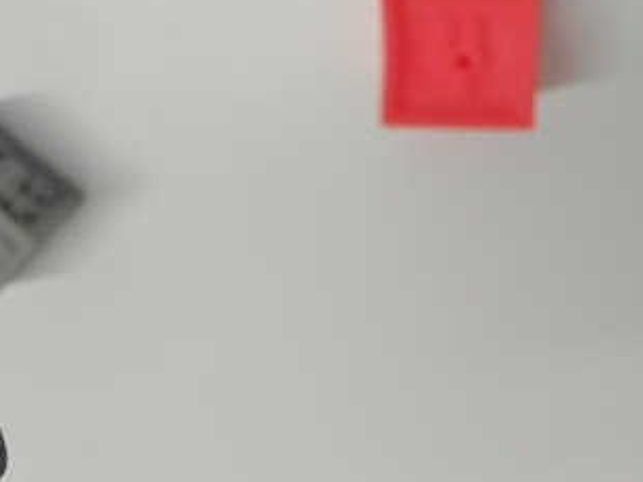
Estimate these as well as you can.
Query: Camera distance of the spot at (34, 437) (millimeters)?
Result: Roughly 487 millimeters.
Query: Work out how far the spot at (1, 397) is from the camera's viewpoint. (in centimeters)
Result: Roughly 48.1 centimeters.
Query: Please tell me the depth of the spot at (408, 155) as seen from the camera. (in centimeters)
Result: Roughly 42.0 centimeters.
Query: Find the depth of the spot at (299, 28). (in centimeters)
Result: Roughly 40.8 centimeters.
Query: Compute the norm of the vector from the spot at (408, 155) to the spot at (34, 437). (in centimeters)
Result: Roughly 20.8 centimeters.
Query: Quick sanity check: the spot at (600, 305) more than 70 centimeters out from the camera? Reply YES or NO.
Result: NO.
